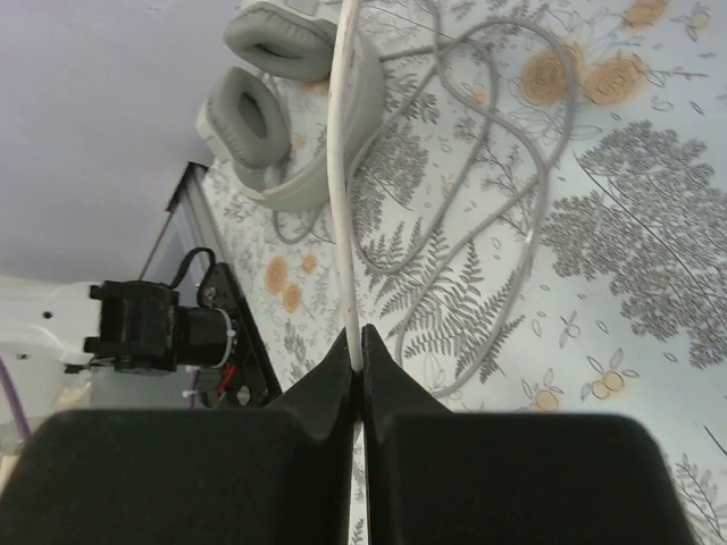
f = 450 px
How far into the scene is point (99,80), counting from the camera?
[a] 17.3cm
[b] 30.6cm
[c] 96.0cm
[d] 54.2cm
d
How much further away from here is point (444,261) than point (539,357)?
[a] 5.5cm
[b] 2.0cm
[c] 3.3cm
[d] 1.2cm
a
Camera distance of point (666,211)?
[a] 5.5cm
[b] 11.0cm
[c] 22.0cm
c
Could you work out the distance between point (444,261) and point (99,80)?
[a] 88.4cm
[b] 50.3cm
b
Please estimate how far point (563,67) lies from point (539,357).
[a] 29.2cm
[b] 17.7cm
b
How far does point (249,101) lie from the point of view of this shot?
[a] 67.6cm
[b] 47.0cm
[c] 97.2cm
b
Which object has the greater depth, point (563,67) or point (216,117)?
[a] point (563,67)
[b] point (216,117)
b
